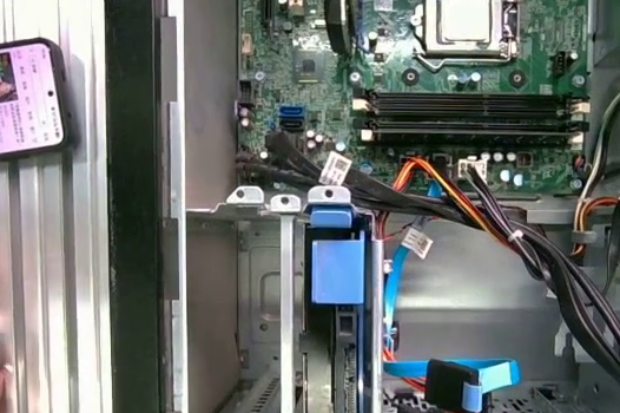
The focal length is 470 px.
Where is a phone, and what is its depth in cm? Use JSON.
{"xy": [27, 98], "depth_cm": 32.9}
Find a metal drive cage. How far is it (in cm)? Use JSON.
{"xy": [263, 325], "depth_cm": 34.7}
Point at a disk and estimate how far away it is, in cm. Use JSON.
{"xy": [336, 360], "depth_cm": 19.8}
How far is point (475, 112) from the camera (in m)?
0.32
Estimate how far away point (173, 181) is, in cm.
17.9
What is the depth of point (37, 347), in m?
0.35
